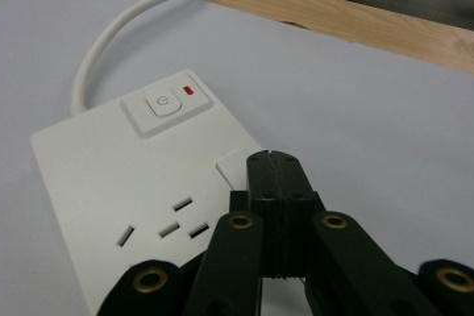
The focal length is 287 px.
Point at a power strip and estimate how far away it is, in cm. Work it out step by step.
Position in the image: (130, 191)
Edge pixels: (59, 225), (256, 142)
Size in the image = sqrt((256 - 59)^2 + (225 - 142)^2) = 214 px
True size: about 8.3 cm
Depth = focal length * true size / size in the image = 287 * 8.3 / 214 = 11.1 cm
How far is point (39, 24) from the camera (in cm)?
21.5
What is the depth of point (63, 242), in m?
0.125
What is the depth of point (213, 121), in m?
0.132
